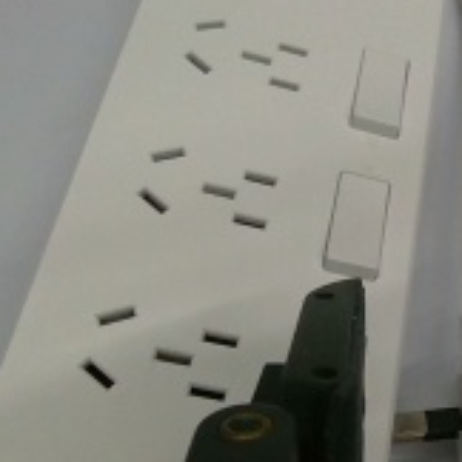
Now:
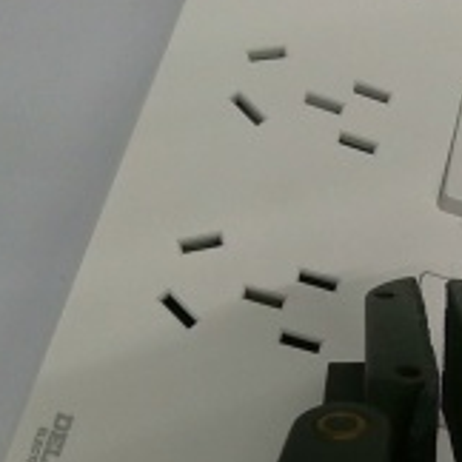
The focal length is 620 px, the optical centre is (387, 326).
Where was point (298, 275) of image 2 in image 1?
[203, 336]
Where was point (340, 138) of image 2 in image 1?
[235, 218]
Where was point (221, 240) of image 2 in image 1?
[134, 312]
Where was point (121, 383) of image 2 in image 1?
[48, 441]
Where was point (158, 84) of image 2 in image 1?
[74, 186]
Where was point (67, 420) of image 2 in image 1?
out of view
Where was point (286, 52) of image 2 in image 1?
[184, 152]
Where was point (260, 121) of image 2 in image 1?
[164, 210]
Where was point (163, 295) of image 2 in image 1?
[85, 362]
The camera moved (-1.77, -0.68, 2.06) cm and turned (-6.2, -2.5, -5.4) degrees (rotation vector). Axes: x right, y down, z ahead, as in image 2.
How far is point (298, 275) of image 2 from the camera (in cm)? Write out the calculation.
Match in image 1: (203, 336)
Lens distortion: small
With the camera's turn undone = (203, 336) rotated by (6.2, 2.5, 5.4) degrees = (234, 253)
Disparity in x = 234 - 298 = -64 px
Pixels from centre = 234 - 387 = -153 px
Depth = (focal length * move right - pixels from centre * move ahead) / disparity = (620 * (-1.77) - (-153) * 2.06) / (-64) = (-1097.4 - (-315.18)) / (-64) = -782.22 / (-64) = 12.2 cm
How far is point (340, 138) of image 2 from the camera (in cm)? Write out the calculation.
Match in image 1: (235, 218)
Lens distortion: small
With the camera's turn undone = (235, 218) rotated by (6.2, 2.5, 5.4) degrees = (274, 136)
Disparity in x = 274 - 340 = -66 px
Pixels from centre = 274 - 387 = -113 px
Depth = (focal length * move right - pixels from centre * move ahead) / disparity = (620 * (-1.77) - (-113) * 2.06) / (-66) = (-1097.4 - (-232.78)) / (-66) = -864.62 / (-66) = 13.1 cm
